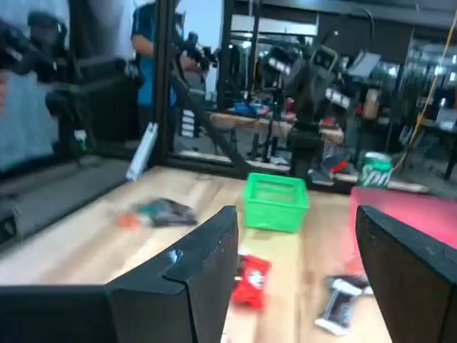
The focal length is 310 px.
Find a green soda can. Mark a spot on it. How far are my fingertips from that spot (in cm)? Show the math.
Where the fingertips would meet: at (306, 222), depth ~ 10.9 cm
Green soda can: at (376, 171), depth ~ 62.9 cm
Forward = object depth - fingertip depth = 62.9 - 10.9 = 52.0 cm
Right of the fingertips ~ 19.4 cm
Down from the fingertips ~ -1.3 cm
Distance = sqrt(forward**2 + right**2 + down**2) = sqrt(52.0**2 + 19.4**2 + (-1.3)**2) = 55.5 cm
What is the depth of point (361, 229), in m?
0.102
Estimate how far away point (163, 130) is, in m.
0.755
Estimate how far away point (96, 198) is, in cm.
56.3
